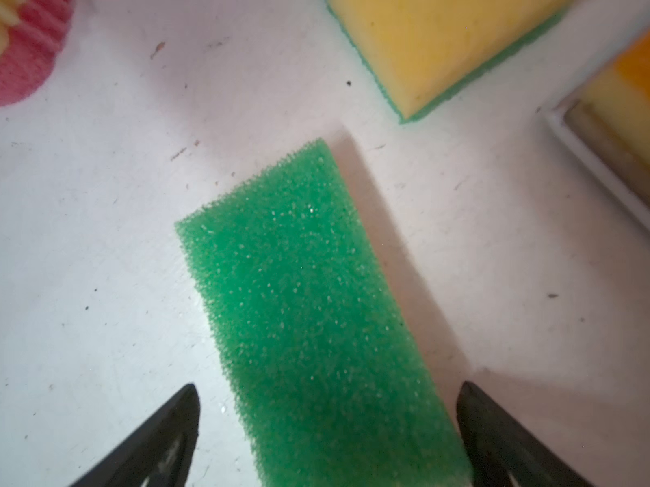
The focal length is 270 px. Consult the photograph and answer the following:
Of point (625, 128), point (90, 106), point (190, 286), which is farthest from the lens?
point (90, 106)

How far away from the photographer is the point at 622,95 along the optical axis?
77 mm

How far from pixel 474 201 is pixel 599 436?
8.3 centimetres

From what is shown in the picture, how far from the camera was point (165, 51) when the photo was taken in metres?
0.141

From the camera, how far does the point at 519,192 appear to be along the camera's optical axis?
10.1 centimetres

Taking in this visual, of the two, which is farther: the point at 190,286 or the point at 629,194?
the point at 190,286

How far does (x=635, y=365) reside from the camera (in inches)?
3.55

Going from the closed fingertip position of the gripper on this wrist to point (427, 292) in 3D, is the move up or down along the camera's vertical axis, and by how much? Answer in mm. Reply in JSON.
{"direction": "up", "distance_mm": 32}

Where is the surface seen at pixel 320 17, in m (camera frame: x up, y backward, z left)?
(0.096, -0.123, 0.002)

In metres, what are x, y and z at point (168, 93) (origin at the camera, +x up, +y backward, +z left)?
(0.072, -0.139, 0.080)

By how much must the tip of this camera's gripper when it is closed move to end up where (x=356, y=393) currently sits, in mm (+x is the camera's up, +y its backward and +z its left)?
(6, 8, -11)

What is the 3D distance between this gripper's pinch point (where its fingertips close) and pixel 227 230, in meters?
0.064

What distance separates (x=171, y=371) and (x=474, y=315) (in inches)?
5.27

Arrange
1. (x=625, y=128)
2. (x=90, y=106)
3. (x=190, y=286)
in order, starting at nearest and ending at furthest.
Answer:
(x=625, y=128) < (x=190, y=286) < (x=90, y=106)

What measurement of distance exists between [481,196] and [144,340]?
16.2 cm

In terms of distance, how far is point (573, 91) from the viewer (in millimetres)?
98

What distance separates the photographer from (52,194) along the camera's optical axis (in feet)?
0.497

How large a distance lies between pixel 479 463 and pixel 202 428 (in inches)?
4.34

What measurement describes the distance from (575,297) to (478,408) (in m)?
0.052

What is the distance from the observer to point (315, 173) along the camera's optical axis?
97 millimetres

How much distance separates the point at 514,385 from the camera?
3.82 inches

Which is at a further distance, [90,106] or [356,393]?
[90,106]

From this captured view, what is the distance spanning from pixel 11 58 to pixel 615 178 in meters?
0.280

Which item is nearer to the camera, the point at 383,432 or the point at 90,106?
the point at 383,432

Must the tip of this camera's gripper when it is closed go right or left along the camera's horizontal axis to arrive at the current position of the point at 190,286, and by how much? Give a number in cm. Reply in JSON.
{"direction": "left", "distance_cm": 6.2}

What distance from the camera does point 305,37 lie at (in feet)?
0.408

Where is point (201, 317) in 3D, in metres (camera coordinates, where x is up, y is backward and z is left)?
(-0.032, -0.126, 0.057)
